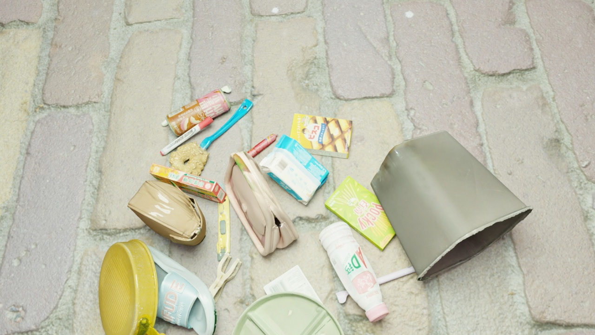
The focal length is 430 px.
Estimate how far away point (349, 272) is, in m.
0.801
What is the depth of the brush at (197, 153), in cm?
100.3
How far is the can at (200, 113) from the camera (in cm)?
101.2
